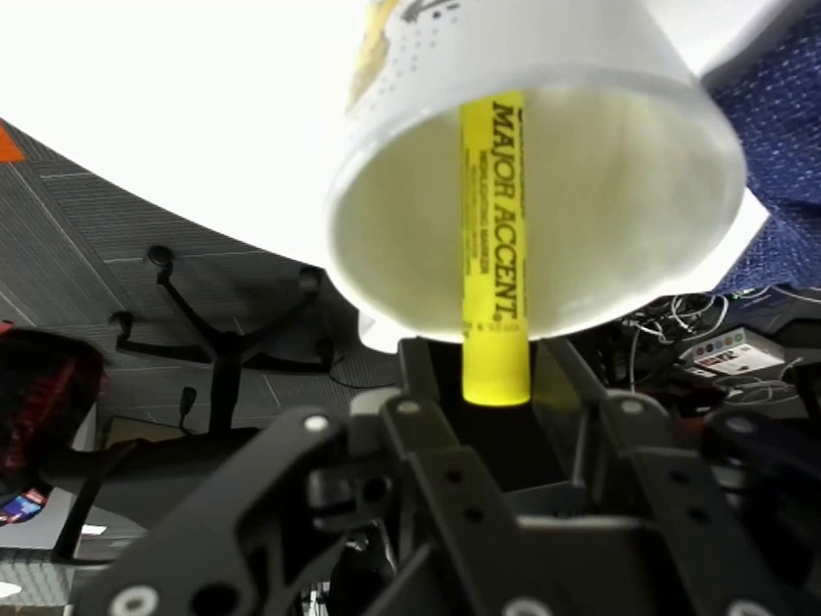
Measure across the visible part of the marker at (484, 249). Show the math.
Physical size ≈ 1.6 cm
Endpoints: (461, 249), (525, 249)
Apparent size = 525 − 461 = 64 px
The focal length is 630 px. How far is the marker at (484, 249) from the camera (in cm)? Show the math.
Depth = focal length × physical size ÷ apparent size = 630 × 1.6 ÷ 64 = 15.8 cm
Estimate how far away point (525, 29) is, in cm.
11.7
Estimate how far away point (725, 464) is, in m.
0.115
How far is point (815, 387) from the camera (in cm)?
220.6
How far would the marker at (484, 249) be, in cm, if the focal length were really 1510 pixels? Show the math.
Depth = focal length × physical size ÷ apparent size = 1510 × 1.6 ÷ 64 = 37.8 cm
